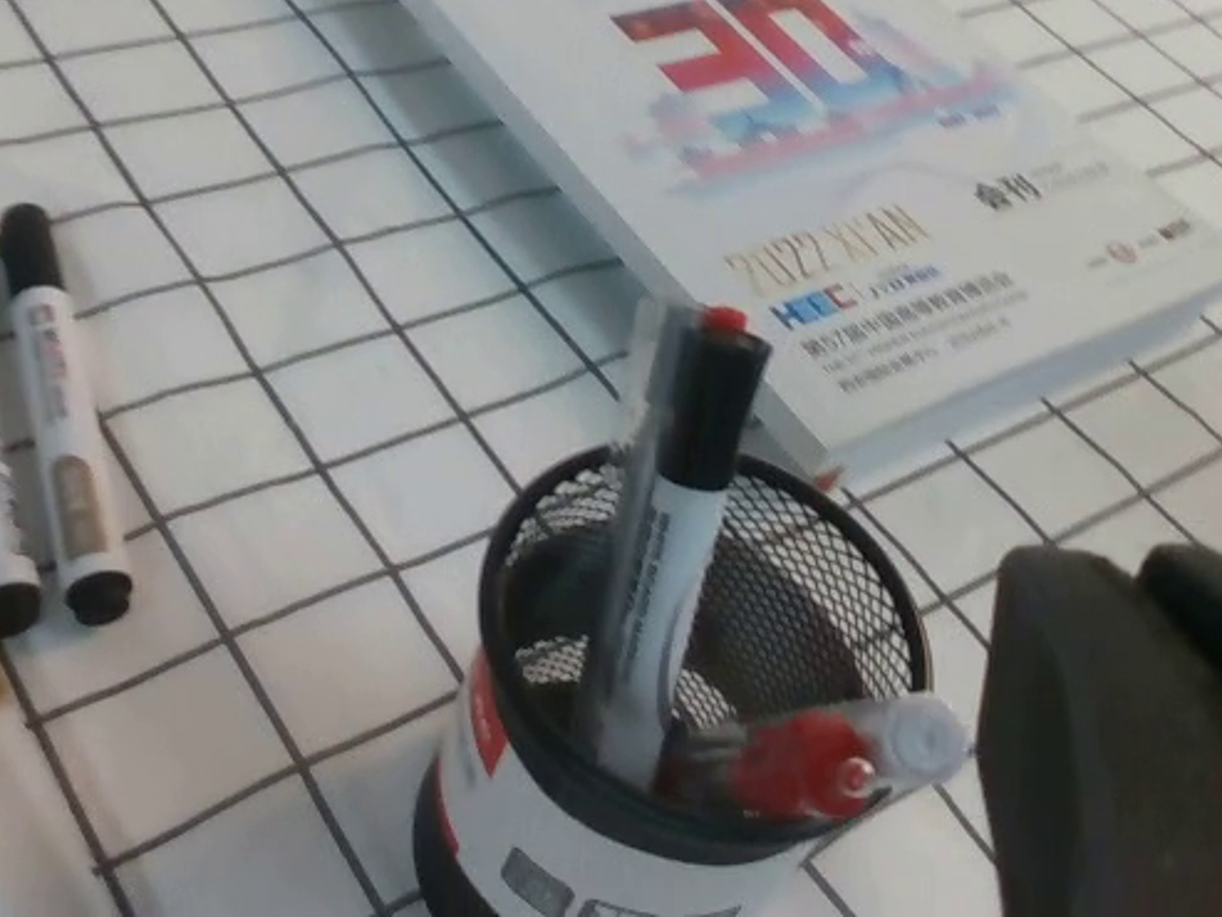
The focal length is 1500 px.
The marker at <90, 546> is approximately 16 mm in width.
